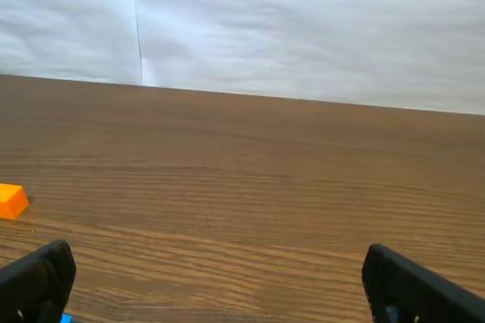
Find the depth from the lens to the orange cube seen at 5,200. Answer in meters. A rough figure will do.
0.31
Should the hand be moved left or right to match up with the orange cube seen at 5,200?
left
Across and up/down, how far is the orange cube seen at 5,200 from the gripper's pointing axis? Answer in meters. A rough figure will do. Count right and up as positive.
[-0.22, -0.10]
